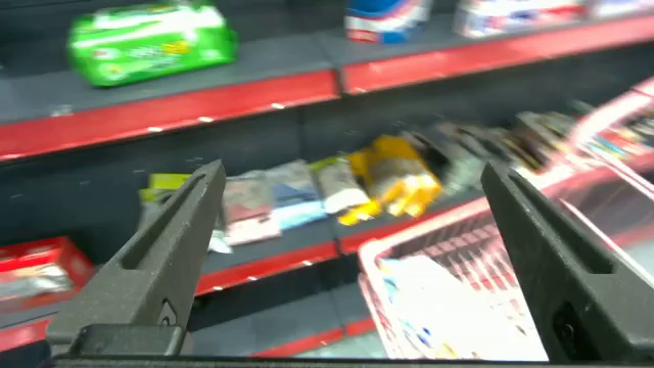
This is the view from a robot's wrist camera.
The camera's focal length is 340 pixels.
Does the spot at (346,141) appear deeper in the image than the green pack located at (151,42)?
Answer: Yes.
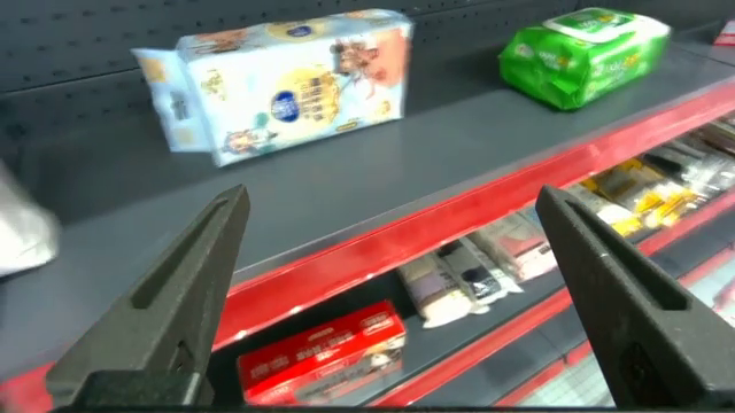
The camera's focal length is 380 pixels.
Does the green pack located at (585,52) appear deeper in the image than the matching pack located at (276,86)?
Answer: Yes.
